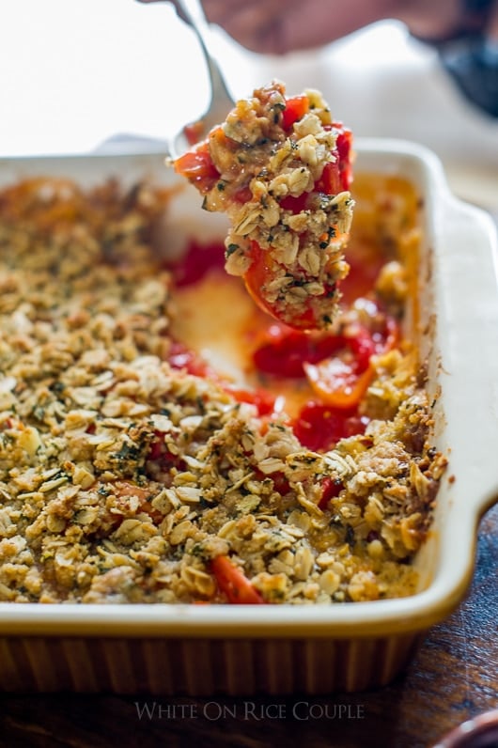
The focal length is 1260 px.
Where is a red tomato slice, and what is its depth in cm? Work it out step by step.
Location: (292, 350)
Opposite edges: (253, 357), (343, 342)
Size in pixels = √((343 − 253)² + (357 − 342)²) = 91 px
Actual size ≈ 4.3 cm
Depth = focal length × actual size / size in pixels = 1260 × 4.3 / 91 = 59.5 cm
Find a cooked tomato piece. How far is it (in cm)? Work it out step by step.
Location: (326, 426)
Opposite edges: (293, 428), (367, 421)
Size in pixels = √((367 − 293)² + (428 − 421)²) = 74 px
Actual size ≈ 3.2 cm
Depth = focal length × actual size / size in pixels = 1260 × 3.2 / 74 = 54.5 cm
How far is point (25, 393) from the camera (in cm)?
53.6
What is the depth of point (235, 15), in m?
0.776
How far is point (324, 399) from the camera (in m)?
0.558
